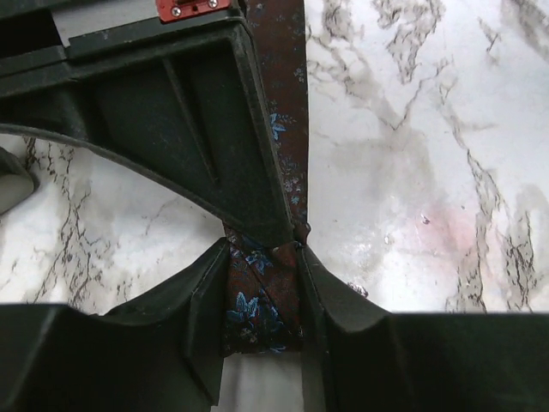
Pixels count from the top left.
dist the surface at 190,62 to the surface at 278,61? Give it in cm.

approximately 8.0 cm

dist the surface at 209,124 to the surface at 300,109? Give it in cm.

approximately 6.5 cm

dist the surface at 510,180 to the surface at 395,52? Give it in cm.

approximately 9.6 cm

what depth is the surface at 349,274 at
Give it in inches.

approximately 6.0 in

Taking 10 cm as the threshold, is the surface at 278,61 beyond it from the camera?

yes

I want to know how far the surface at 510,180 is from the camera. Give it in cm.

approximately 17.2 cm

